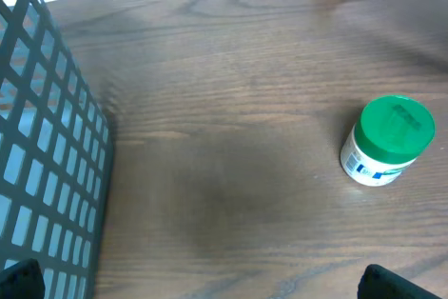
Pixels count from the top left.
The actual length of the jar at pixel (x=391, y=134) is close to 3.9 inches.
The real width of the jar at pixel (x=391, y=134) is roughly 2.5 inches.
